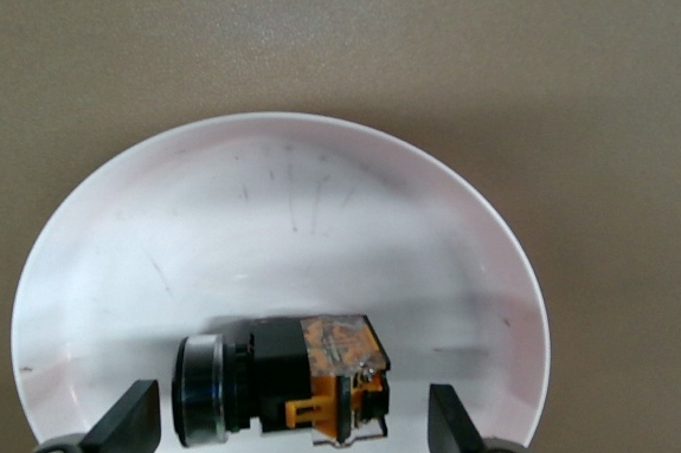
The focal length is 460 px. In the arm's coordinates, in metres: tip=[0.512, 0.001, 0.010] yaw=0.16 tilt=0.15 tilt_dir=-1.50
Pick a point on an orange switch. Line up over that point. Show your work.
Orange switch: at (323, 407)
Spot straight below the gripper: (298, 394)
Gap right in the image ≈ 0.009 m
Gap up in the image ≈ 0.009 m (measured in the arm's xy plane; from this camera angle, the point appears below the landing spot)
Image right, in the arm's axes = (cos(yaw), sin(yaw)) = (cos(0.16), sin(0.16)) = (0.987, 0.159)
Image up, in the arm's axes = (-sin(yaw), cos(yaw)) = (-0.159, 0.987)
Move = gap right × image right + gap up × image up = 0.009 × (0.987, 0.159) + 0.009 × (-0.159, 0.987) = (0.007, 0.010) m
Goal = tip + move = (0.512, 0.001) + (0.007, 0.010) = (0.519, 0.011) m
Distance to move = √(0.007² + 0.010²) = 0.012 m
Lined up before the move (within 0.02 m)? 0.012 < 0.02, so yes
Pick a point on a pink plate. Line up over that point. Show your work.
Pink plate: at (280, 214)
Spot straight below the gripper: (298, 394)
Gap right in the image ≈ -0.005 m
Gap up in the image ≈ 0.063 m
Image right, in the arm's axes = (cos(yaw), sin(yaw)) = (cos(0.16), sin(0.16)) = (0.987, 0.159)
Image up, in the arm's axes = (-sin(yaw), cos(yaw)) = (-0.159, 0.987)
Move = gap right × image right + gap up × image up = -0.005 × (0.987, 0.159) + 0.063 × (-0.159, 0.987) = (-0.015, 0.061) m
Goal = tip + move = (0.512, 0.001) + (-0.015, 0.061) = (0.497, 0.062) m
Distance to move = √((-0.015)² + 0.061²) = 0.063 m
Lined up before the move (within 0.02 m)? 0.063 ≥ 0.02, so no
